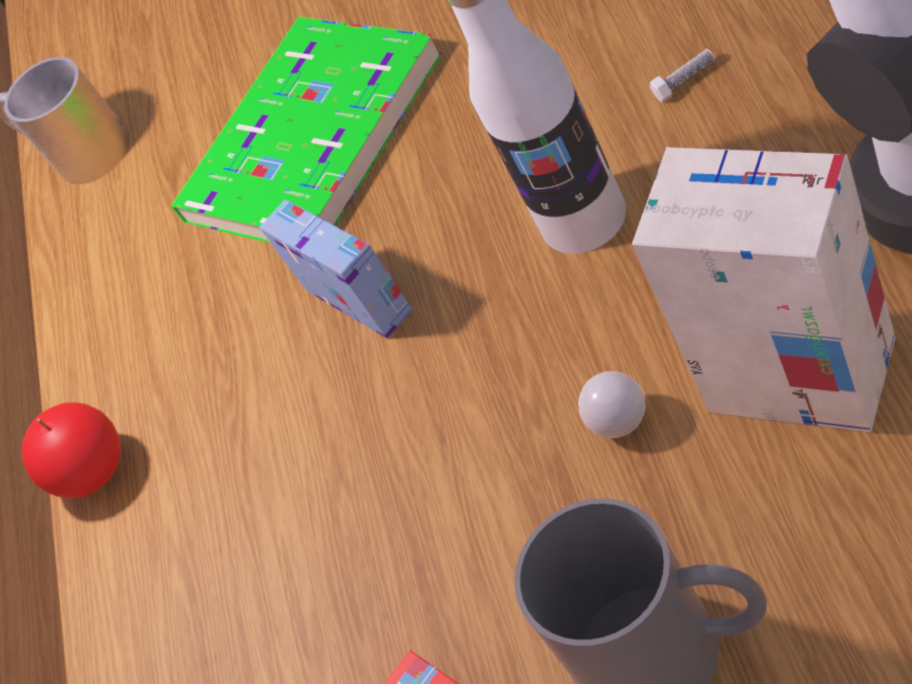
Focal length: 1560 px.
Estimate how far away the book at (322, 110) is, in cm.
123.4
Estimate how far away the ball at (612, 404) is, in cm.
92.2
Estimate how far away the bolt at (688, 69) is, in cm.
110.8
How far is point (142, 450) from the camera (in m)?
1.08
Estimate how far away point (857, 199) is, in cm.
80.6
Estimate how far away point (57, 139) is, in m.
1.22
